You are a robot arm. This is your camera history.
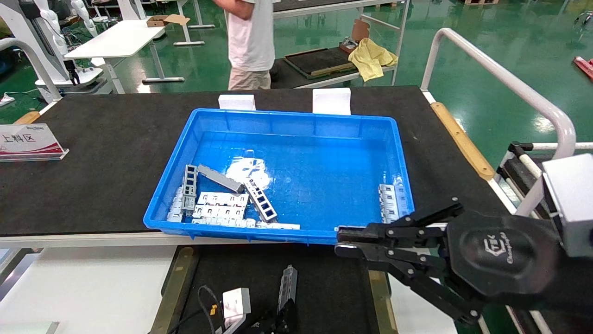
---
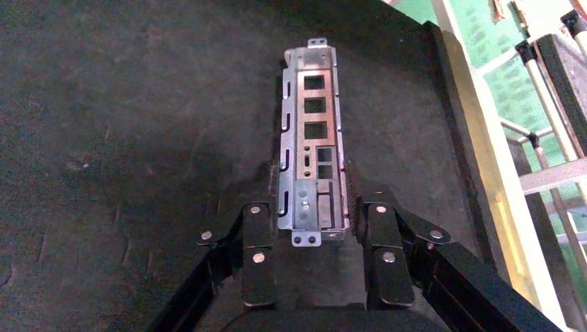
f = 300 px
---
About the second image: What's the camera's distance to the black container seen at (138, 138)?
143 mm.
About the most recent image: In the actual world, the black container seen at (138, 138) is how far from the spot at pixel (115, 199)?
31 mm.
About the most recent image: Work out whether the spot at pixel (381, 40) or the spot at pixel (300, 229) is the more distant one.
The spot at pixel (381, 40).
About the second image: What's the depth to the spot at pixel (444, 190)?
273 mm.
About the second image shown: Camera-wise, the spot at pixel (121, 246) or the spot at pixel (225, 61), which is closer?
The spot at pixel (121, 246).
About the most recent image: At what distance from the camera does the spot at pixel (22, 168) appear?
117 mm.
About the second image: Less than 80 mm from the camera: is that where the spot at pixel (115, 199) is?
No.
